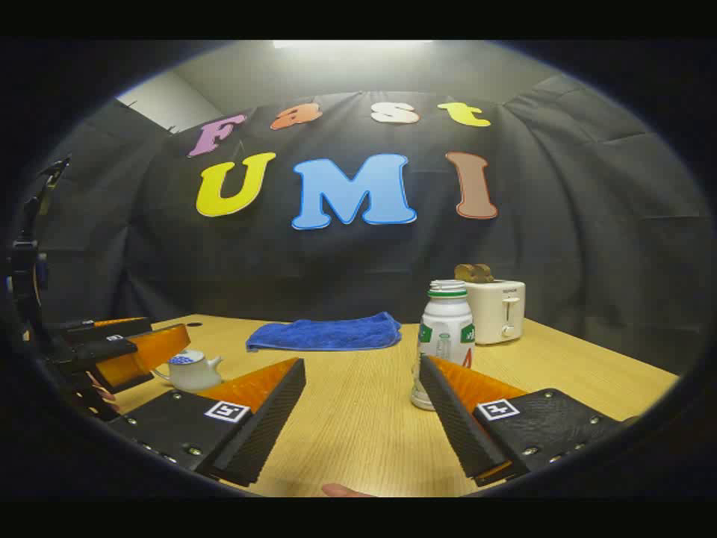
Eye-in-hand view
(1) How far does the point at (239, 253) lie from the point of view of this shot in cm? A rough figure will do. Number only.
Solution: 69
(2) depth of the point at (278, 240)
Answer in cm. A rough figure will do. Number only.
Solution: 68
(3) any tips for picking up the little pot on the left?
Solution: Grip it gently around the body or by the handle and keep it upright, since it looks breakable.
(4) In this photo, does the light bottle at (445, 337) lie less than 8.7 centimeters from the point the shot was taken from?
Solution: No.
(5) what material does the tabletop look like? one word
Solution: Wood
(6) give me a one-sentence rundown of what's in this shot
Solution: A wide-angle view past gripper jaws shows a table with a bottle, a small white teapot, a blue cloth and a toaster holding bread, in front of a black backdrop with colourful letters spelling Fast UMI.
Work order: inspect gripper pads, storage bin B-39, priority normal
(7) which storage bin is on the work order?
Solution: The work order lists storage bin B-39.
